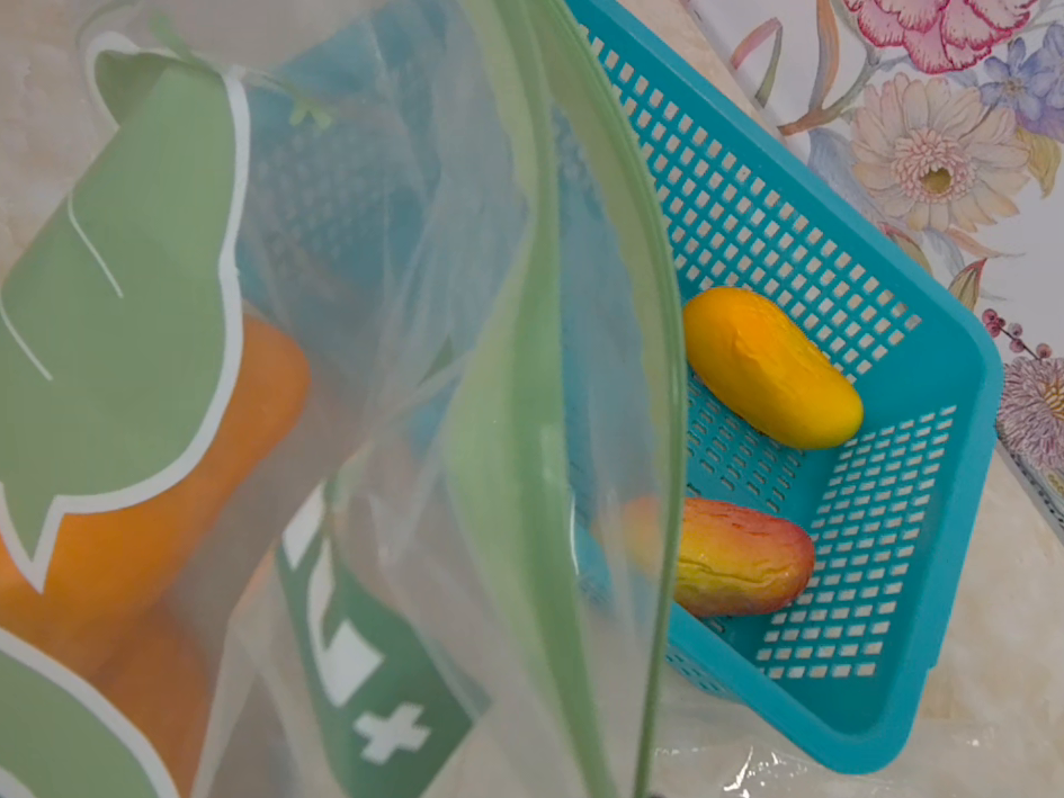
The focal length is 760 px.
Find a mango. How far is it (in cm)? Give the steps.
Position in the image: (757, 362)
Edges: (696, 296), (834, 445)
Size in the image = √((834 − 696)² + (445 − 296)²) = 203 px
True size ≈ 11.2 cm
Distance from the camera = focal length × true size / size in the image = 760 × 11.2 / 203 = 41.9 cm
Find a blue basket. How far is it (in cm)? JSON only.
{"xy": [824, 668], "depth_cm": 34.5}
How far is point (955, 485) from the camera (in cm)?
37.0
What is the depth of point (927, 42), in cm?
52.1
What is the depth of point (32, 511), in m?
0.142
